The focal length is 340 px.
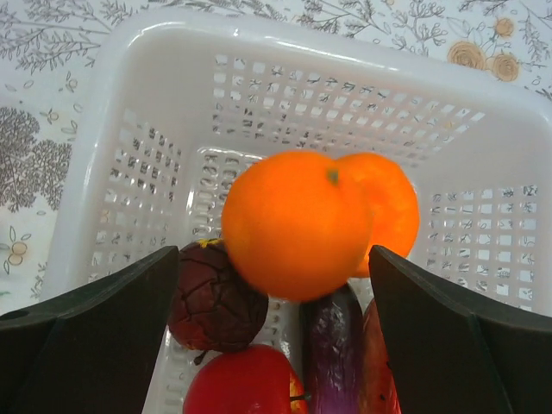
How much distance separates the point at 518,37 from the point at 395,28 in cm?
12.7

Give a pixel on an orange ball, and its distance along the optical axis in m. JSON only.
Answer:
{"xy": [297, 225], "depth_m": 0.157}

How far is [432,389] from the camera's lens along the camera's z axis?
8.9cm

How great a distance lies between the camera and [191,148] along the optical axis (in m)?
0.26

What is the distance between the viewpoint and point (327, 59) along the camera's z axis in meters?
0.17

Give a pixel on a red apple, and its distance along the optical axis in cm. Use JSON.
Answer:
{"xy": [241, 384], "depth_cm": 18.4}

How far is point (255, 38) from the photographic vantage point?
0.17 meters

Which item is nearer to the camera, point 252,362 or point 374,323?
point 252,362

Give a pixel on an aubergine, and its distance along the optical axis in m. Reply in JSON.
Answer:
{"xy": [332, 354], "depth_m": 0.219}

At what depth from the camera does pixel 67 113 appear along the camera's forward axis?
24.9cm

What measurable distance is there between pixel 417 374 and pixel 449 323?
0.091ft

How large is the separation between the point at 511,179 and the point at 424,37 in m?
0.17

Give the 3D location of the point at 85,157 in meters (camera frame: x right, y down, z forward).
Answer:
(-0.085, -0.024, 0.150)

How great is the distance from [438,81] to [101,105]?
17.2 cm

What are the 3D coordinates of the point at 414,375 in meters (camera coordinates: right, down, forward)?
(0.041, 0.049, 0.101)

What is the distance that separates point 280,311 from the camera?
259 mm

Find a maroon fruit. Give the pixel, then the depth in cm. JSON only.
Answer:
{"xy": [216, 302], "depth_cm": 19.0}

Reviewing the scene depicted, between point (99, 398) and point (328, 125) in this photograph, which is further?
point (328, 125)

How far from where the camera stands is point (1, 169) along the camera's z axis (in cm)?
23.9

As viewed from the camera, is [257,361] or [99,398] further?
[257,361]

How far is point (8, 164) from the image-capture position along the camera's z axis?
0.788 feet
